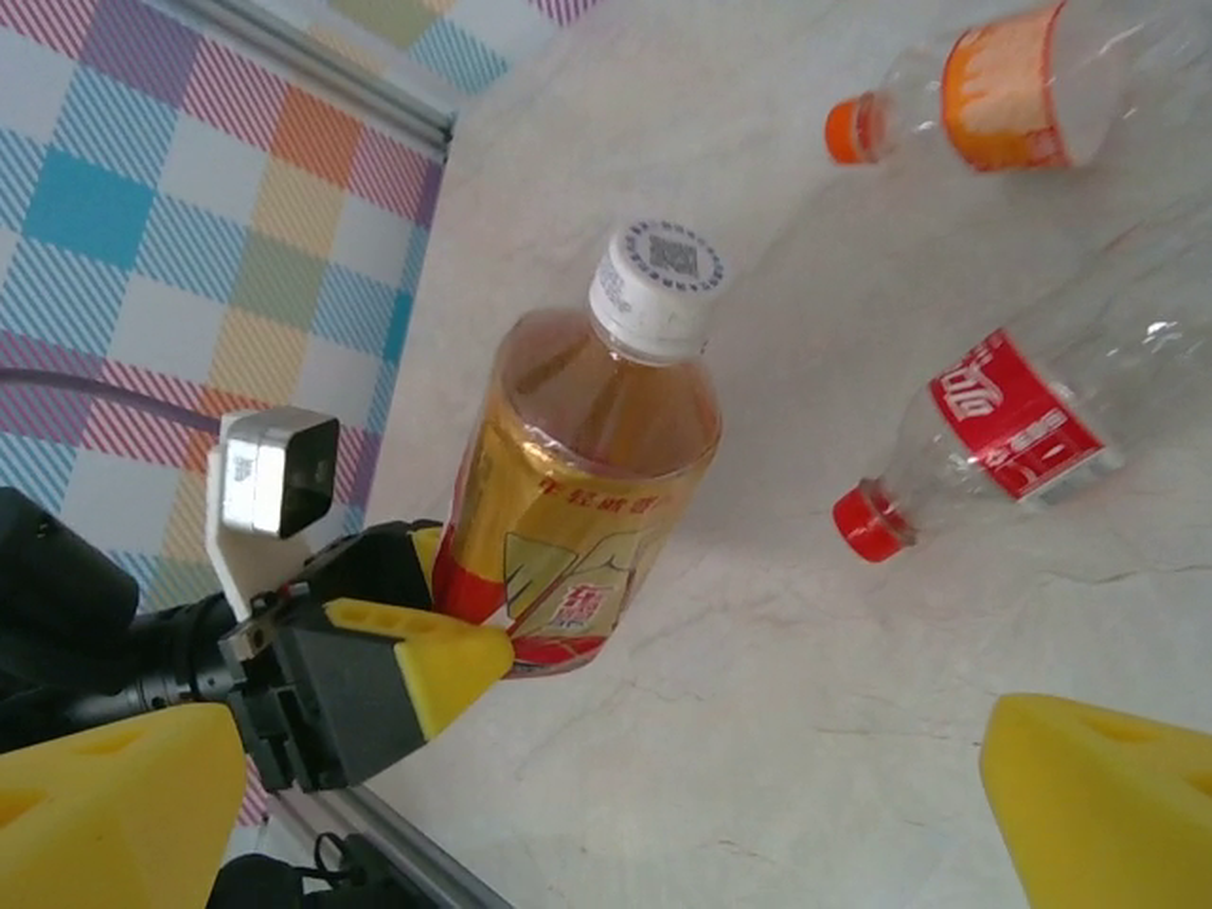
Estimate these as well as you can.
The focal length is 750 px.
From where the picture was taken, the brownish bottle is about 18.2 centimeters away.
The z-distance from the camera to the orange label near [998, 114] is 28.0 centimeters.
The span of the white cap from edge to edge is 2.7 centimeters.
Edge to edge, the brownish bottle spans 6.0 centimeters.
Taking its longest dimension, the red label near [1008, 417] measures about 5.0 centimeters.
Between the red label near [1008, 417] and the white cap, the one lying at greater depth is the red label.
